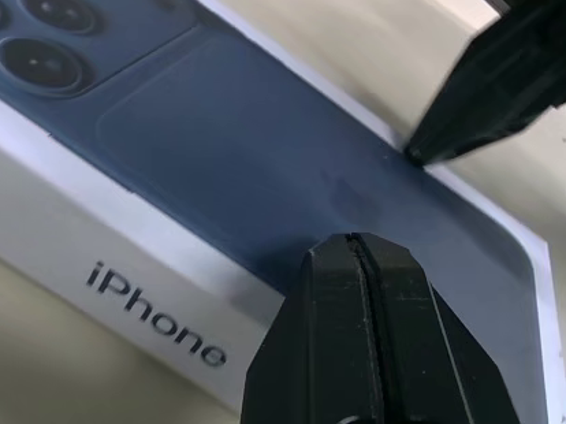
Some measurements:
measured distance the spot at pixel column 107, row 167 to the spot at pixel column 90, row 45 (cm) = 3.7
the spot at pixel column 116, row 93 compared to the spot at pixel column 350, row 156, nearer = spot at pixel column 116, row 93
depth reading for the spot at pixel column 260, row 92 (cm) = 14.6
